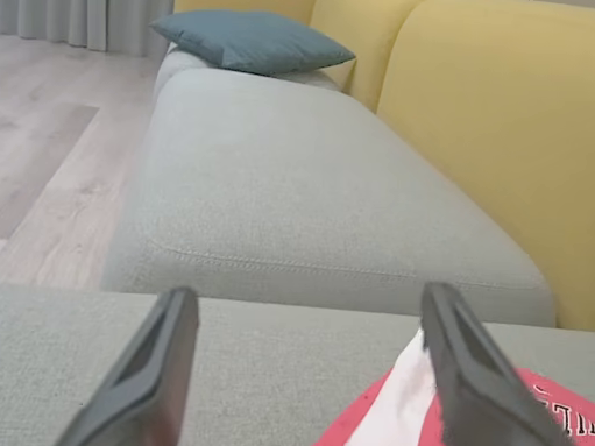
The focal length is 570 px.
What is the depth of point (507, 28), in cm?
107.8
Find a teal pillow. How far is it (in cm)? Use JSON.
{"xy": [246, 40], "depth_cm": 164.6}
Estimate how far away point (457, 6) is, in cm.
135.6
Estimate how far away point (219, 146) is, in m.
0.894
